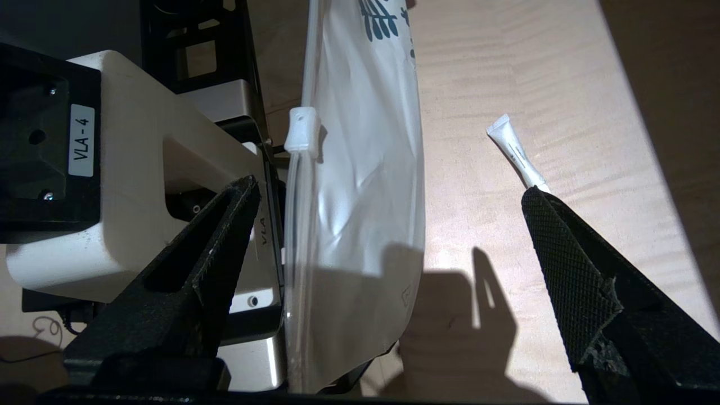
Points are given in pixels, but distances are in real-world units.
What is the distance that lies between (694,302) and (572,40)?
21.0cm

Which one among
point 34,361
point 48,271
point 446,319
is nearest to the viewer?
point 48,271

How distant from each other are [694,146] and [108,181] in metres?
0.382

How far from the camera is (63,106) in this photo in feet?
0.617

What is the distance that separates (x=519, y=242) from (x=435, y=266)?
0.210 ft

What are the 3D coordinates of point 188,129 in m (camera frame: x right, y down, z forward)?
(-0.140, -0.057, 0.291)

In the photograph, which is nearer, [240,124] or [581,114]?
[581,114]

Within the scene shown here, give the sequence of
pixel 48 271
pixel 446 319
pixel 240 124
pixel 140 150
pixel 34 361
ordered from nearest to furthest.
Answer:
pixel 48 271
pixel 140 150
pixel 446 319
pixel 240 124
pixel 34 361

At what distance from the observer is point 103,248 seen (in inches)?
7.23

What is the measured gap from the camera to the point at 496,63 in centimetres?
30.0

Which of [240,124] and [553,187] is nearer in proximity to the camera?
[553,187]

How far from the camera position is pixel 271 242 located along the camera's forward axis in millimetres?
420

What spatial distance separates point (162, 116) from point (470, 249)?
0.805 ft

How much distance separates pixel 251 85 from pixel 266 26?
1011 mm

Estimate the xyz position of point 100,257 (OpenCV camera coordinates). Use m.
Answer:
(-0.135, 0.030, 0.185)

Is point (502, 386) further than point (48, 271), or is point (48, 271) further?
point (502, 386)

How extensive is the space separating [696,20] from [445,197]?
23.4 centimetres

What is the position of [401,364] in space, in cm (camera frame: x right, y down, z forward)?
(2.9, 12.2, 26.7)

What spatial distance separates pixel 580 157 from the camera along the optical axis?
0.272m

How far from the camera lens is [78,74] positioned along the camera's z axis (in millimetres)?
197

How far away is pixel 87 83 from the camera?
19.8 centimetres

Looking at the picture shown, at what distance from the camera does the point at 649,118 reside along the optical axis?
26.8 centimetres

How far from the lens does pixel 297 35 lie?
1282mm
